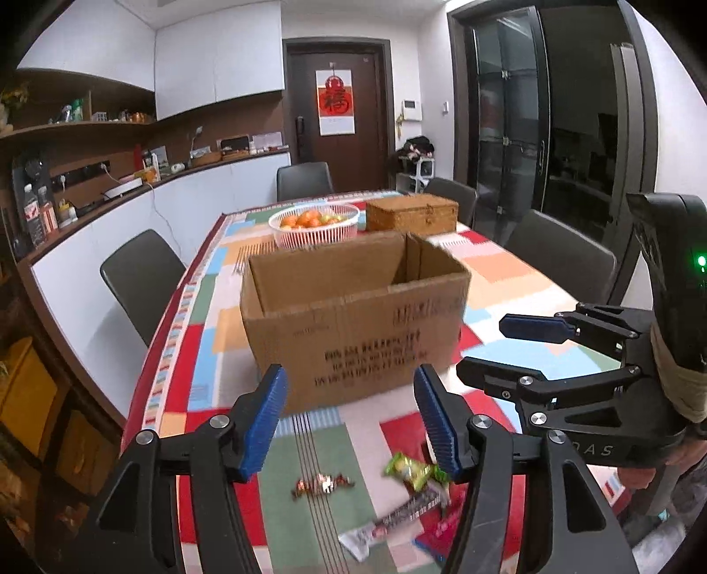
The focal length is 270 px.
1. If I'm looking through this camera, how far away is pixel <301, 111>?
Judging by eye, pixel <301, 111> is 2000 millimetres from the camera.
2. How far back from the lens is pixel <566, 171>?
Pixel <566, 171> lies at roughly 1088 millimetres from the camera.
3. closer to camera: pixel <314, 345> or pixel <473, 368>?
Of pixel <314, 345> and pixel <473, 368>, the shallower in depth is pixel <473, 368>.
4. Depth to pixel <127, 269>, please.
Pixel <127, 269> lies at roughly 656 millimetres from the camera.
